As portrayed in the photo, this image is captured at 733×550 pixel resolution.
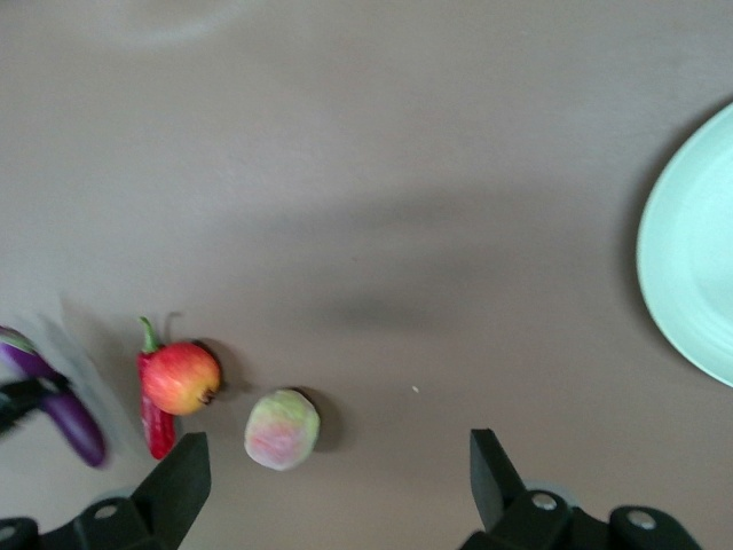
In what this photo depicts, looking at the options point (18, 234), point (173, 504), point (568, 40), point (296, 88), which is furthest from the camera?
point (18, 234)

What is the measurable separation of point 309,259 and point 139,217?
0.228 m

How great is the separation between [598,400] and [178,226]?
1.500 ft

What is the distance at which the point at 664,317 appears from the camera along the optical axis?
1.053 ft

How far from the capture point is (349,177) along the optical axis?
1.342 ft

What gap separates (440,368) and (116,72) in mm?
468

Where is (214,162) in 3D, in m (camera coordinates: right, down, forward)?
(-0.161, -0.119, 0.460)

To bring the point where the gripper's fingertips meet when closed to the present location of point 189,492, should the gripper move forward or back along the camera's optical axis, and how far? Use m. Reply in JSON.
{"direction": "back", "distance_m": 0.032}

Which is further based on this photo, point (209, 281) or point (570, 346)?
point (209, 281)

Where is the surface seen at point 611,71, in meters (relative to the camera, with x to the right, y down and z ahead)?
(0.174, -0.148, 0.317)

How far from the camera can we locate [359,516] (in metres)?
0.497

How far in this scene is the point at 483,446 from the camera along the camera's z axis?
133 millimetres

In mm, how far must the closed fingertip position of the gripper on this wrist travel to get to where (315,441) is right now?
357

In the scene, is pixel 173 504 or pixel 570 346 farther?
pixel 570 346

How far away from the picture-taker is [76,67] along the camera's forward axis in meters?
0.500

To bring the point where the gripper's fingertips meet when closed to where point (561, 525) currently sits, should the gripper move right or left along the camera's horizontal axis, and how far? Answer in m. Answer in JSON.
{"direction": "right", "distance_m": 0.053}

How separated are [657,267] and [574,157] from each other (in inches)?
3.98

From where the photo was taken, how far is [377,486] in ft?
1.567

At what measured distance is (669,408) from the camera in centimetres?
35.3

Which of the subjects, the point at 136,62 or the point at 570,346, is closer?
the point at 570,346

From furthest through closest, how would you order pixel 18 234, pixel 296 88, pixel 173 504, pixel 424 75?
1. pixel 18 234
2. pixel 296 88
3. pixel 424 75
4. pixel 173 504

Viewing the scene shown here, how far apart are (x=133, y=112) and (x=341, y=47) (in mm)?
257

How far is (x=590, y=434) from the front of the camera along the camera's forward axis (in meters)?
0.381

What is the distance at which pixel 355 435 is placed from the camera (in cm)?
47.3

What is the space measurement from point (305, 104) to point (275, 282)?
17.9 cm

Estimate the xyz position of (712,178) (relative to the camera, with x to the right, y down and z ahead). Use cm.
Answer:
(23.6, -6.8, 30.2)

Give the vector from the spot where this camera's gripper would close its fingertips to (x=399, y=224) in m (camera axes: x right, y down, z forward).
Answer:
(0.038, -0.108, 0.238)
